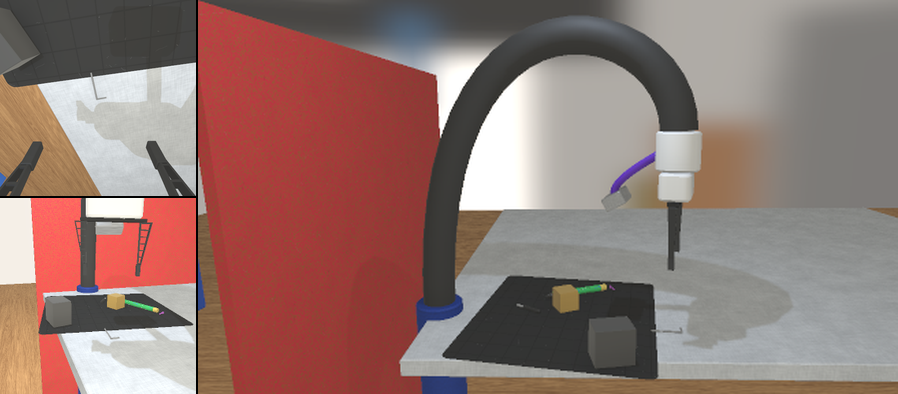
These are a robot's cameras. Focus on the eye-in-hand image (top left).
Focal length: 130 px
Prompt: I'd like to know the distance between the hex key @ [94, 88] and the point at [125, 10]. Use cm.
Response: Straight line: 12.2 cm.

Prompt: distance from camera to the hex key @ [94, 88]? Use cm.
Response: The depth is 23.3 cm.

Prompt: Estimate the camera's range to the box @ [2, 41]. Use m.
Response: I'd estimate 0.147 m.

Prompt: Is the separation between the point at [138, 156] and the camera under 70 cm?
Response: yes

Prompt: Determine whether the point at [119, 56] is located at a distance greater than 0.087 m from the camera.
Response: yes

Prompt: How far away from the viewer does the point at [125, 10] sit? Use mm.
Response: Its depth is about 186 mm.

